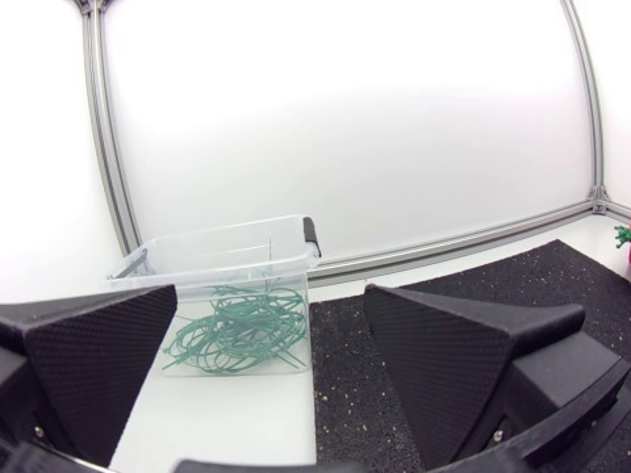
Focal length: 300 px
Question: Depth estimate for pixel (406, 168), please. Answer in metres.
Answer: 0.595 metres from the camera.

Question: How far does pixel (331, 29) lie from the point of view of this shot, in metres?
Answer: Roughly 0.492 metres from the viewpoint.

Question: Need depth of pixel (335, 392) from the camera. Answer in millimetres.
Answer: Maybe 318 millimetres.

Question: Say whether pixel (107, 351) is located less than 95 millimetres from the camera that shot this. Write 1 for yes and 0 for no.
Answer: 1

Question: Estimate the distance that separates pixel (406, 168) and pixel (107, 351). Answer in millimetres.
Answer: Looks like 615 millimetres.

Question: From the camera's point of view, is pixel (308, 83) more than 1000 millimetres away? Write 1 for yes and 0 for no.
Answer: 0

